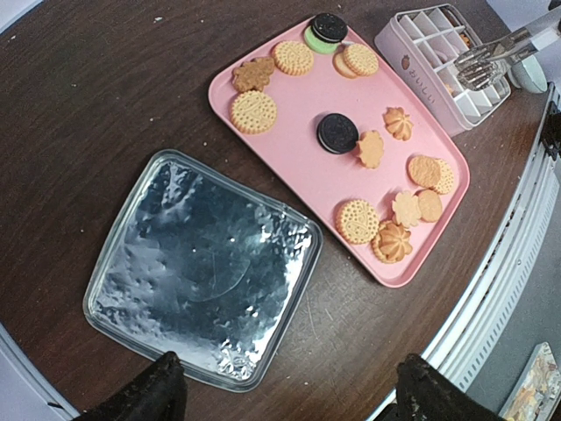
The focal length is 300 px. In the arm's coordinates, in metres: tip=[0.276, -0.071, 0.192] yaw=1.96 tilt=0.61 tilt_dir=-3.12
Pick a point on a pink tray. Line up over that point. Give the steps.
Pink tray: at (326, 179)
Going straight down, the gripper lands at: (243, 301)
Offset right in the image: about 0.083 m
Offset up in the image: about 0.123 m
Image right, in the arm's axes = (cos(yaw), sin(yaw)) = (cos(1.96), sin(1.96)) = (-0.379, 0.925)
Image up, in the arm's axes = (-sin(yaw), cos(yaw)) = (-0.925, -0.379)
Move = offset right * image right + offset up * image up = 0.083 * (-0.379, 0.925) + 0.123 * (-0.925, -0.379) = (-0.145, 0.030) m
Goal = tip + move = (0.276, -0.071) + (-0.145, 0.030) = (0.131, -0.041) m
Length of the move = sqrt((-0.145)^2 + 0.030^2) = 0.148 m
Already lined up (within 0.02 m)? 0.148 >= 0.02, so no
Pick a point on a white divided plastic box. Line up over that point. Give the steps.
White divided plastic box: at (422, 43)
Going straight down, the gripper lands at: (243, 301)
Offset right in the image: about 0.217 m
Offset up in the image: about 0.320 m
Image right, in the arm's axes = (cos(yaw), sin(yaw)) = (cos(1.96), sin(1.96)) = (-0.379, 0.925)
Image up, in the arm's axes = (-sin(yaw), cos(yaw)) = (-0.925, -0.379)
Move = offset right * image right + offset up * image up = 0.217 * (-0.379, 0.925) + 0.320 * (-0.925, -0.379) = (-0.378, 0.079) m
Goal = tip + move = (0.276, -0.071) + (-0.378, 0.079) = (-0.102, 0.008) m
Length of the move = sqrt((-0.378)^2 + 0.079^2) = 0.386 m
Already lined up (within 0.02 m)? 0.386 >= 0.02, so no
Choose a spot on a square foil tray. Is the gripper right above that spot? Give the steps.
Square foil tray: at (207, 260)
Going straight down, the gripper lands at: (243, 301)
Offset right in the image: about -0.035 m
Offset up in the image: about 0.037 m
Image right, in the arm's axes = (cos(yaw), sin(yaw)) = (cos(1.96), sin(1.96)) = (-0.379, 0.925)
Image up, in the arm's axes = (-sin(yaw), cos(yaw)) = (-0.925, -0.379)
Move = offset right * image right + offset up * image up = -0.035 * (-0.379, 0.925) + 0.037 * (-0.925, -0.379) = (-0.021, -0.046) m
Goal = tip + move = (0.276, -0.071) + (-0.021, -0.046) = (0.255, -0.117) m
Length of the move = sqrt((-0.021)^2 + (-0.046)^2) = 0.051 m
Lined up (within 0.02 m)? 0.051 >= 0.02, so no
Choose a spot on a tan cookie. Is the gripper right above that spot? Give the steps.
Tan cookie: at (254, 109)
Going straight down, the gripper lands at: (243, 301)
Offset right in the image: about 0.003 m
Offset up in the image: about 0.188 m
Image right, in the arm's axes = (cos(yaw), sin(yaw)) = (cos(1.96), sin(1.96)) = (-0.379, 0.925)
Image up, in the arm's axes = (-sin(yaw), cos(yaw)) = (-0.925, -0.379)
Move = offset right * image right + offset up * image up = 0.003 * (-0.379, 0.925) + 0.188 * (-0.925, -0.379) = (-0.175, -0.068) m
Goal = tip + move = (0.276, -0.071) + (-0.175, -0.068) = (0.101, -0.139) m
Length of the move = sqrt((-0.175)^2 + (-0.068)^2) = 0.188 m
Lined up (within 0.02 m)? 0.188 >= 0.02, so no
